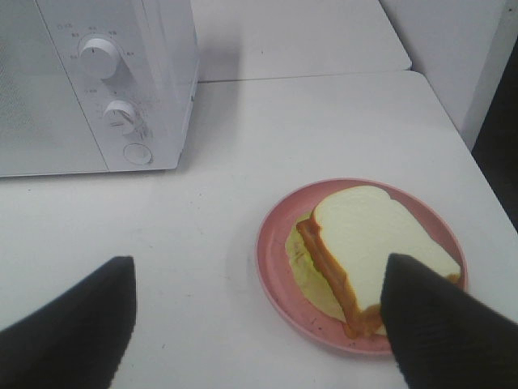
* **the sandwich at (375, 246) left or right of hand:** Right
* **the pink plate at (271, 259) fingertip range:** 12.6 in
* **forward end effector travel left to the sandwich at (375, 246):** 9.3 in
